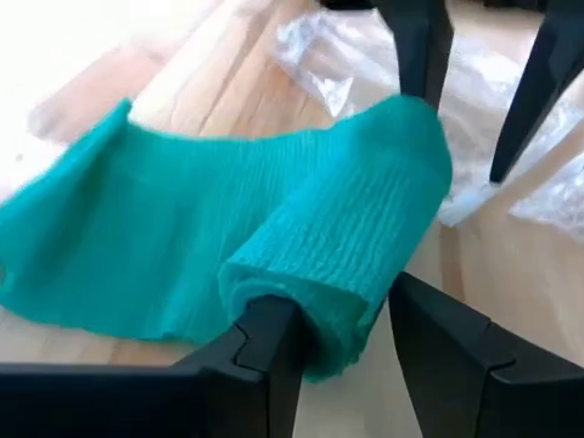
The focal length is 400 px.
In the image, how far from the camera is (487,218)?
0.193 metres

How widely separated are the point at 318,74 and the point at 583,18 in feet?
0.521

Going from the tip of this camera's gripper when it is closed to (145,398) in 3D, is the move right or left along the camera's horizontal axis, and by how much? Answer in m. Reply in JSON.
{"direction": "left", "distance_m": 0.027}

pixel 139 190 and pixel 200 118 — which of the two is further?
pixel 200 118

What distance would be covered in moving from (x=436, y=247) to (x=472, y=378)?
12.2 centimetres

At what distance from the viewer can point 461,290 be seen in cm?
16.1

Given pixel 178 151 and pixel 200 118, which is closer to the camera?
pixel 178 151

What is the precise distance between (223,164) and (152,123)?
0.205 ft

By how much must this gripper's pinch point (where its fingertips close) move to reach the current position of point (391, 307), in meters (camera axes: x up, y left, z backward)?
(-0.002, -0.011, 0.010)

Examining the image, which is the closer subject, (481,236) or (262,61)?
(481,236)

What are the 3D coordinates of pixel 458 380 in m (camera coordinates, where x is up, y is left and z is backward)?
(-0.028, -0.029, -0.066)

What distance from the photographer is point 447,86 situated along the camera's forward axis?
0.896 feet

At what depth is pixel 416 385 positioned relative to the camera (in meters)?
0.083

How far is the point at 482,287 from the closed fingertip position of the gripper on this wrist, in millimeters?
86

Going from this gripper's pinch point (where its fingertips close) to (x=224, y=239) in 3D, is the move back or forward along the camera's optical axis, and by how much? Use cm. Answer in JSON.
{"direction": "forward", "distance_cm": 4.8}

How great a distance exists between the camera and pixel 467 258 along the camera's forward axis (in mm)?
174

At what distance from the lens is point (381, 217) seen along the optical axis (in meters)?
0.104

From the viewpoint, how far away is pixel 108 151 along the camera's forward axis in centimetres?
18.0

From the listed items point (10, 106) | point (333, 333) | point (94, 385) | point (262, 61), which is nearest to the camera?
point (94, 385)

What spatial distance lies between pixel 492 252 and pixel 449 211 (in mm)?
29

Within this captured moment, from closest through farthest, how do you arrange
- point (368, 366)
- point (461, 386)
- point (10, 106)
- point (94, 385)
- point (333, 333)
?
1. point (94, 385)
2. point (461, 386)
3. point (333, 333)
4. point (368, 366)
5. point (10, 106)

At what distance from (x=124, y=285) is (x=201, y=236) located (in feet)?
0.108

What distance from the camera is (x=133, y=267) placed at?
150 millimetres

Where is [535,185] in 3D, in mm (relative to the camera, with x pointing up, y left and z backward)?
(19, -136, -213)

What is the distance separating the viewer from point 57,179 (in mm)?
157

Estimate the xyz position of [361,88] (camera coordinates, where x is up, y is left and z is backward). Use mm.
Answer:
(85, -46, -255)

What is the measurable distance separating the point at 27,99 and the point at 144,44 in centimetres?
9.1
